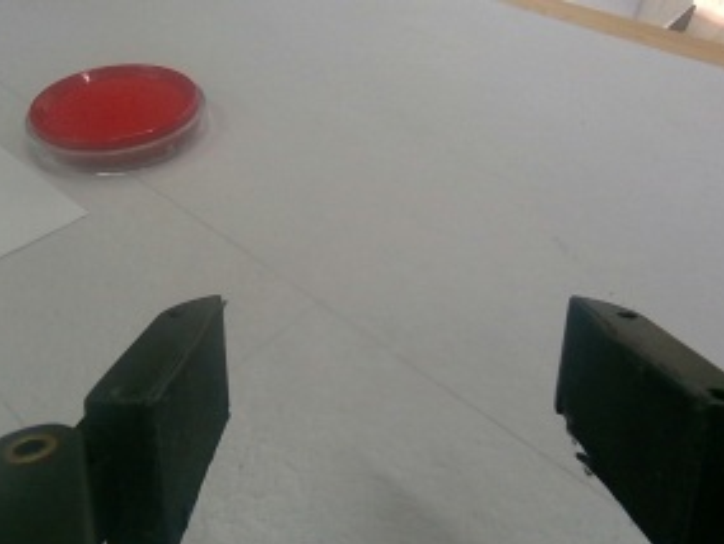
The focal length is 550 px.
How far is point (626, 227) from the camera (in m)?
0.220
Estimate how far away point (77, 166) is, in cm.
23.9
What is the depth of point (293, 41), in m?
0.339
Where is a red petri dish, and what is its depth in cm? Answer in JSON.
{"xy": [115, 118], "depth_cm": 24.8}
